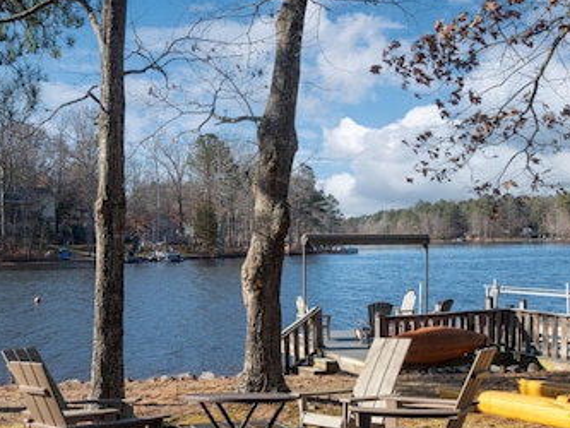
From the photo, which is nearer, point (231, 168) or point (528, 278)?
point (231, 168)

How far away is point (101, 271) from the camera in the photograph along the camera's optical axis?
7381mm

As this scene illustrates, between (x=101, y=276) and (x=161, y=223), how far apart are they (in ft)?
234

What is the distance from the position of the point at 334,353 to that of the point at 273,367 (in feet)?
16.8

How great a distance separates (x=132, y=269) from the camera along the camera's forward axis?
189 feet

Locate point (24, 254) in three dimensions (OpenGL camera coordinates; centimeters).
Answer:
(-1935, -299, -5902)

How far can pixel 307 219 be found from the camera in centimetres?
5490

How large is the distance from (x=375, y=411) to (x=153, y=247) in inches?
2820

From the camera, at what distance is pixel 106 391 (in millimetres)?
7378

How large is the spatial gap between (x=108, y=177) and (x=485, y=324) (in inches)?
355

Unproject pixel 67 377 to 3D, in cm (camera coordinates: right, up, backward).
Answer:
(-454, -341, -1652)

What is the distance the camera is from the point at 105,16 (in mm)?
7600

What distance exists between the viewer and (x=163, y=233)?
258ft

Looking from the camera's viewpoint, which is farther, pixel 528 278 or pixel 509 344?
pixel 528 278

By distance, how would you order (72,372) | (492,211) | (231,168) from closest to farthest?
(492,211) → (231,168) → (72,372)

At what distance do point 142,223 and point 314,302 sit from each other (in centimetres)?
3987

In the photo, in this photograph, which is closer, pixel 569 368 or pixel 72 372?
pixel 569 368

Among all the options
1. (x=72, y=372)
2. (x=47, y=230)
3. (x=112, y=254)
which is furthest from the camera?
(x=47, y=230)

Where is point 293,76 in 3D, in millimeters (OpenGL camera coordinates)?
(90, 1563, -9294)

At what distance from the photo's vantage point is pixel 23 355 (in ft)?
15.5

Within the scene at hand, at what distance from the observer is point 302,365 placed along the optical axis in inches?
558

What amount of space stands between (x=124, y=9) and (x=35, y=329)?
19.0 m

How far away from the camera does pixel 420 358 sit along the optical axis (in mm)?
12919
